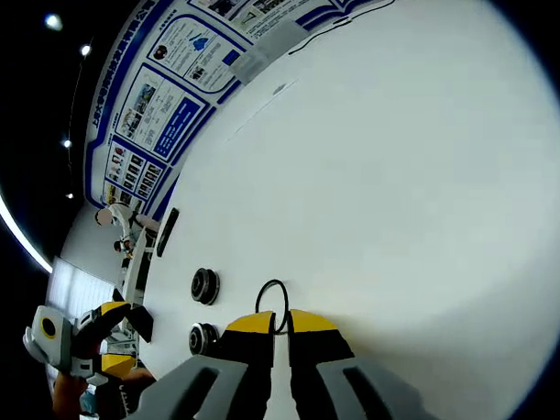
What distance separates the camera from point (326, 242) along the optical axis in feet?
0.44

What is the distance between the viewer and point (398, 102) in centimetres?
13.7

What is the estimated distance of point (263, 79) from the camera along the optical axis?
25.27 inches

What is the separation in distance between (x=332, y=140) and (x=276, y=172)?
7.6 cm

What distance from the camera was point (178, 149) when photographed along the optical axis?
2352mm

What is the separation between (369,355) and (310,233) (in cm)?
9.8

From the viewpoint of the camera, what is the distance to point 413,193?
0.10m

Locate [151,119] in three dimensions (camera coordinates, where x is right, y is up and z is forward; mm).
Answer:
(-1645, 1188, 1903)

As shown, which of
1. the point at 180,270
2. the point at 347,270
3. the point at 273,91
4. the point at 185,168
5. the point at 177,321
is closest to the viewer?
the point at 347,270

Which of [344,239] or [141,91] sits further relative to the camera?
[141,91]

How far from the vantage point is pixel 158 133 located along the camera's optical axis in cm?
208.3

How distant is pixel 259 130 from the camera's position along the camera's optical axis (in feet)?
1.11

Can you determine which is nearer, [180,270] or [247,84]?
[180,270]

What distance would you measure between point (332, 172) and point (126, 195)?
3952mm

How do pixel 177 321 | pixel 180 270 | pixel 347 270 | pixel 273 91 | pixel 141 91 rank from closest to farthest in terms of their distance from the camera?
pixel 347 270, pixel 177 321, pixel 180 270, pixel 273 91, pixel 141 91

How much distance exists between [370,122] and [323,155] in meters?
0.06

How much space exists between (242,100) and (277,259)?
70.5 cm

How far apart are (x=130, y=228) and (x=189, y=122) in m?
1.46

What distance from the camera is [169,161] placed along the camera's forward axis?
246.7 cm

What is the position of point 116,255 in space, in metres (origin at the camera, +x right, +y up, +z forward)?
(-3.313, -0.861, 2.818)

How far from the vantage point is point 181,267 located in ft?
1.07

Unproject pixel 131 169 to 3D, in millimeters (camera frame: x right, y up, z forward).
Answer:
(-2388, 694, 2411)

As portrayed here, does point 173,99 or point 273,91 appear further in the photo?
point 173,99
